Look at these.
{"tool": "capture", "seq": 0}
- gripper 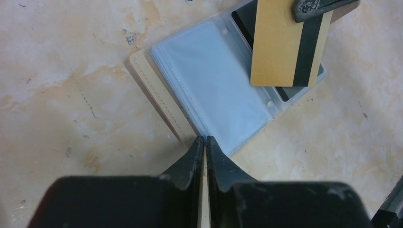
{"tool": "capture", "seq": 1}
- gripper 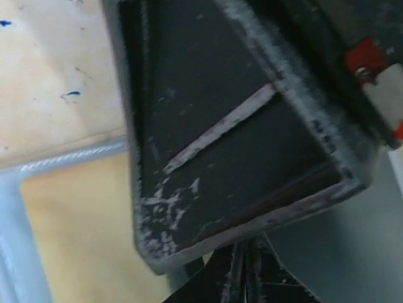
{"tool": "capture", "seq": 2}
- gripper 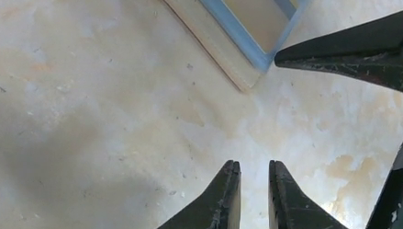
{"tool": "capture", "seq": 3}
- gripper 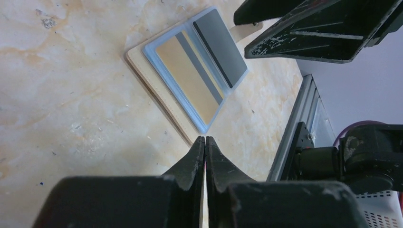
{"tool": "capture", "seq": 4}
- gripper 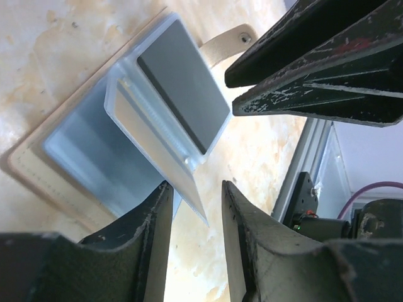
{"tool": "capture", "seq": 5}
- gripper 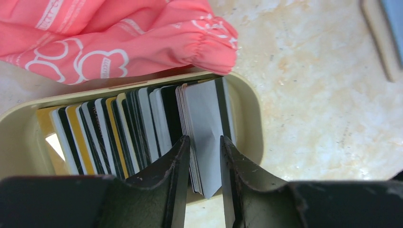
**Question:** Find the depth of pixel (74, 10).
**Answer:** 0.121 m

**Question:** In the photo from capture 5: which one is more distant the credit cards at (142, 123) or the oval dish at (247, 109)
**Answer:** the oval dish

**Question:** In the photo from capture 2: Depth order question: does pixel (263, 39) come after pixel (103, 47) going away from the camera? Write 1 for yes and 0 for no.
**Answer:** 1

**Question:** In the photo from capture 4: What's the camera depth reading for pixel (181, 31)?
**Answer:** 0.192 m

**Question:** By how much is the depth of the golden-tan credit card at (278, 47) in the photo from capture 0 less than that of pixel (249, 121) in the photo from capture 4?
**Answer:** 0.140 m

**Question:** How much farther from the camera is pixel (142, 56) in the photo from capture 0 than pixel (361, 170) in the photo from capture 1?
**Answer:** 0.065 m

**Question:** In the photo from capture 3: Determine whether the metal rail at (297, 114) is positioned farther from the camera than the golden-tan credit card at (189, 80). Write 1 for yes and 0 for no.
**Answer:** 1

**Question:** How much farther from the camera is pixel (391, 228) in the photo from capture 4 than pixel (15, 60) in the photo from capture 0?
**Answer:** 0.142 m

